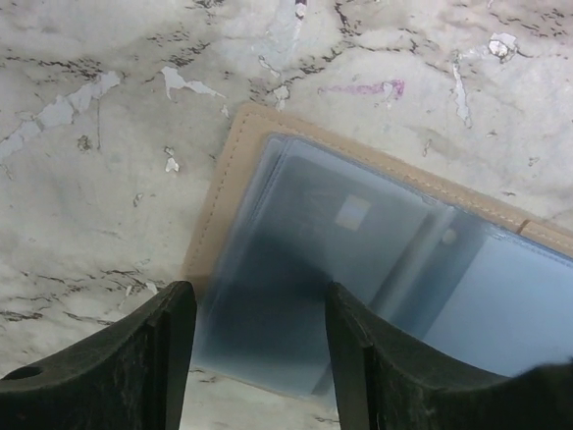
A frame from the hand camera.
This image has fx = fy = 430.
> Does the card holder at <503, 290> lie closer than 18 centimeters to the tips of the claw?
Yep
